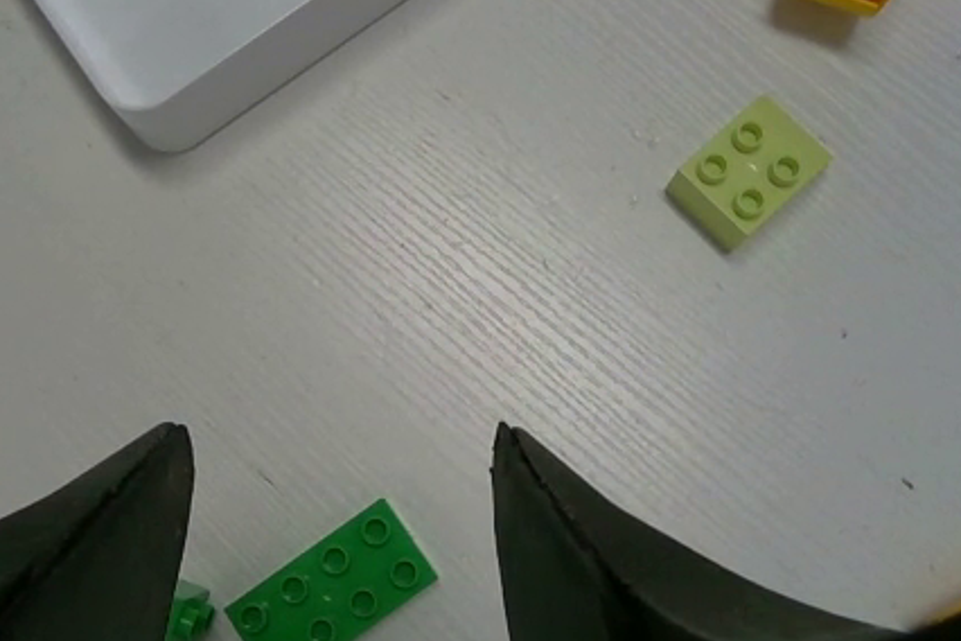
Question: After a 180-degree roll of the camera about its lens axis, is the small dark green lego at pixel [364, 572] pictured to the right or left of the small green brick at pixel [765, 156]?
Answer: right

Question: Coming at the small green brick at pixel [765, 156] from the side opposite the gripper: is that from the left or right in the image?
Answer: right

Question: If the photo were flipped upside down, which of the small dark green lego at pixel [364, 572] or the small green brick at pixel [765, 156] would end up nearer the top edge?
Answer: the small dark green lego

